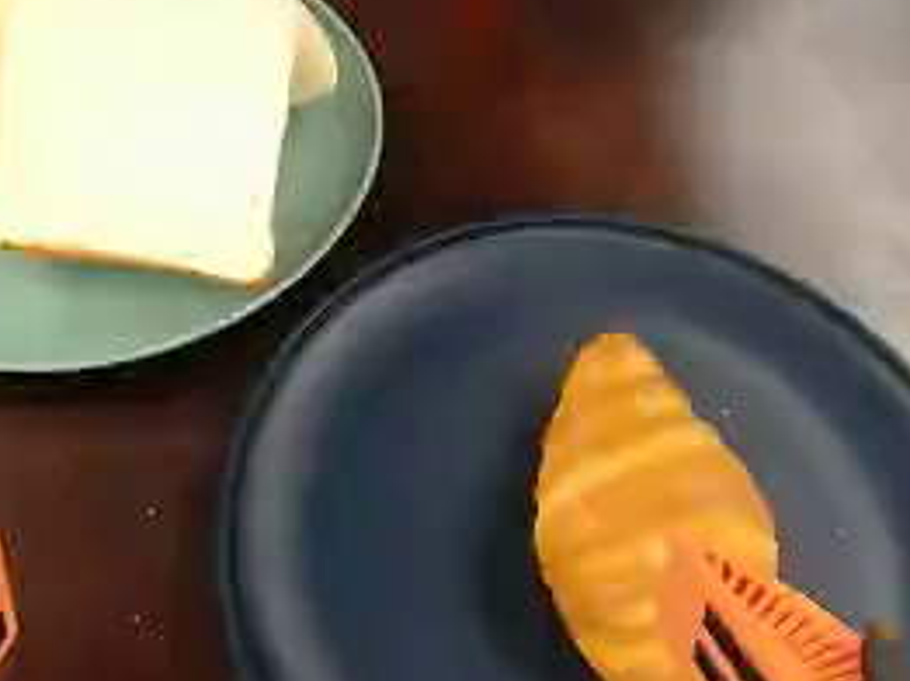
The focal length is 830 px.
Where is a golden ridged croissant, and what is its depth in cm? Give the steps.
Location: (637, 467)
Edge pixels: (570, 631), (758, 494)
Apparent span = √((758 − 570)² + (631 − 494)²) = 233 px
Physical span ≈ 6.9 cm
Distance from the camera = focal length × physical span / apparent span = 830 × 6.9 / 233 = 24.6 cm
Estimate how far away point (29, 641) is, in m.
0.27
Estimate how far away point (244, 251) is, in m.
0.31
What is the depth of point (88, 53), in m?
0.31
